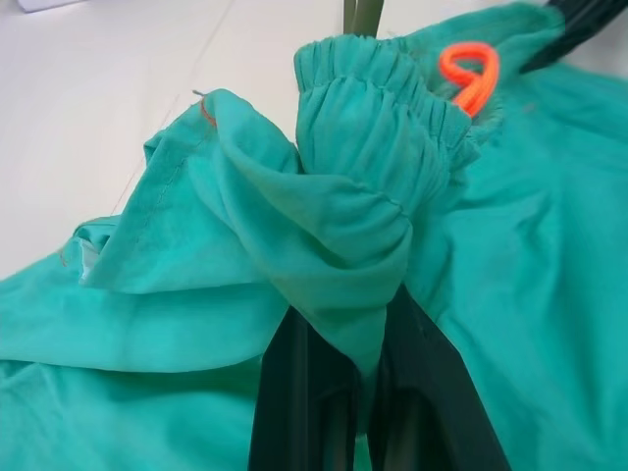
Is pixel (111, 154) nearer the camera than pixel (382, 229) is?
=> no
How long would a straight line from pixel (370, 292) to pixel (111, 154) be in inches? Reply in plain English.
=> Between pixel (370, 292) and pixel (111, 154), the distance is 11.9 inches.
Looking at this photo, what's the depth of pixel (357, 290) in inches? Reply in plain English.
=> In this image, the depth of pixel (357, 290) is roughly 2.4 inches.
What distance separates pixel (439, 136) from the camera in inches? Reply in plain English.
=> The distance between the lens and pixel (439, 136) is 3.1 inches.
What's the range from the camera to pixel (370, 292) in inches? Reply in plain English.
=> From where the picture was taken, pixel (370, 292) is about 2.4 inches away.
Where along the depth axis is pixel (364, 150), counting from the camera in inches? Reply in plain English.
=> Pixel (364, 150) has a depth from the camera of 2.6 inches.
